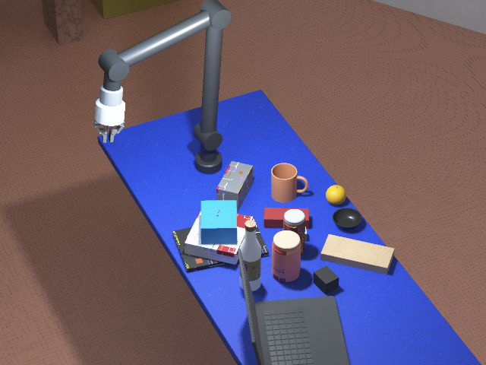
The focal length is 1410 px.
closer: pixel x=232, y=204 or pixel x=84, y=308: pixel x=232, y=204
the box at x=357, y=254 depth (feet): 13.3
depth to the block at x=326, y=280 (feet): 13.0
